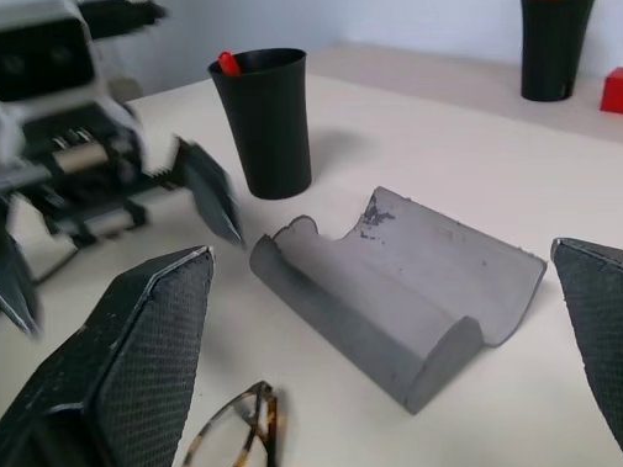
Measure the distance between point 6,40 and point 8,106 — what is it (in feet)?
0.100

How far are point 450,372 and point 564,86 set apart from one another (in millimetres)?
450

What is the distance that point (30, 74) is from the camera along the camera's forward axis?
197mm

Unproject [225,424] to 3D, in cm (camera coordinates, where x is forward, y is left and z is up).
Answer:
(24.4, 4.3, -9.6)

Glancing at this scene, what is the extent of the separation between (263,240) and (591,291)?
9.85 inches

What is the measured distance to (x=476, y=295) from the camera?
281 millimetres

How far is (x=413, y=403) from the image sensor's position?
227 millimetres

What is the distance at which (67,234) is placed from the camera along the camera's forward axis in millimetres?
226

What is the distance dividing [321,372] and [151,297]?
20.4 cm

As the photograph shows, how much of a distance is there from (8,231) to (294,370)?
5.98 inches

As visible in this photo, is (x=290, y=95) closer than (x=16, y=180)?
No

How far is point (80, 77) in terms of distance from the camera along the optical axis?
210mm

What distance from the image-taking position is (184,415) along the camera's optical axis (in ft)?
0.277

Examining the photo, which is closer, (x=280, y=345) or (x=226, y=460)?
(x=226, y=460)

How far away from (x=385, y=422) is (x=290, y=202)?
0.792ft

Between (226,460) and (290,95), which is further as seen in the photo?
(290,95)

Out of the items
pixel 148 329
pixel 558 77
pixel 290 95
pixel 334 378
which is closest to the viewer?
pixel 148 329

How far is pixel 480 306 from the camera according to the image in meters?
0.274

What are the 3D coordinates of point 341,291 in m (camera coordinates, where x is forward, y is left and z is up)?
(0.287, -0.018, -0.034)

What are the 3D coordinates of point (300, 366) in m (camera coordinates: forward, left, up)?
(0.268, 0.006, -0.074)

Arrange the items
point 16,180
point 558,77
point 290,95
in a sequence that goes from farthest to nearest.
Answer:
point 558,77, point 290,95, point 16,180

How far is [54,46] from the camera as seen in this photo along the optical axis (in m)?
0.194

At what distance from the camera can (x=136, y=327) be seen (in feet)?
0.221
